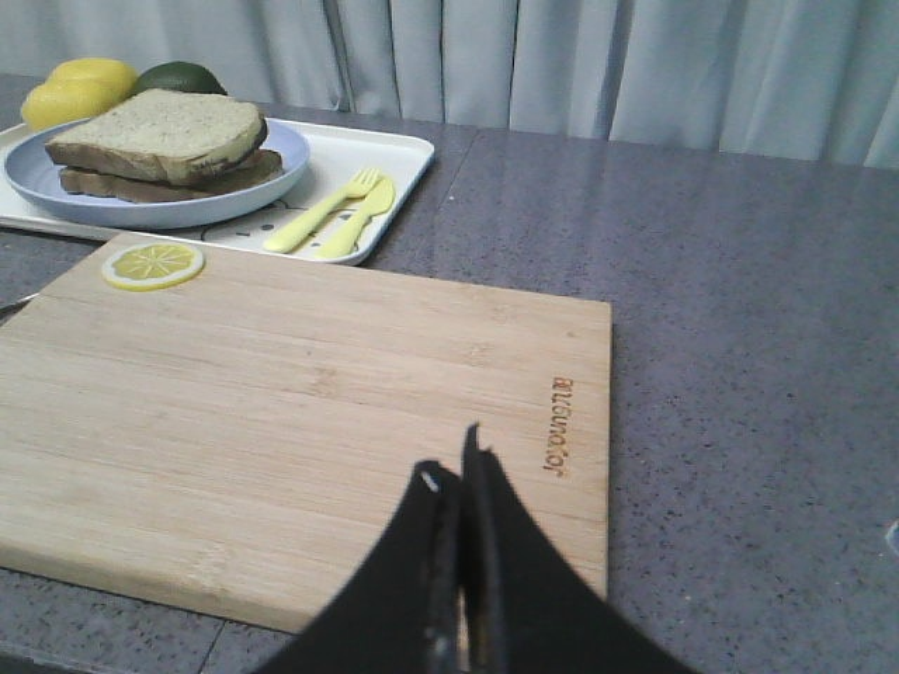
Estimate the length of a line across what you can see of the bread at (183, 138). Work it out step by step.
Real size ≈ 14.5 cm
Endpoints: (69, 129), (259, 145)
Apparent size = √((259 - 69)² + (145 - 129)²) = 191 px
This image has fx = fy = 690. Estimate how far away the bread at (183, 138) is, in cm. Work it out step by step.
Depth = focal length × real size / apparent size = 690 × 14.5 / 191 = 52.4 cm
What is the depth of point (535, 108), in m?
0.735
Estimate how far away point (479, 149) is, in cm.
69.6
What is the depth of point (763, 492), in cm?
32.3
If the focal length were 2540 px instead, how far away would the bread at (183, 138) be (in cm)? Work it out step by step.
Depth = focal length × real size / apparent size = 2540 × 14.5 / 191 = 192.8 cm
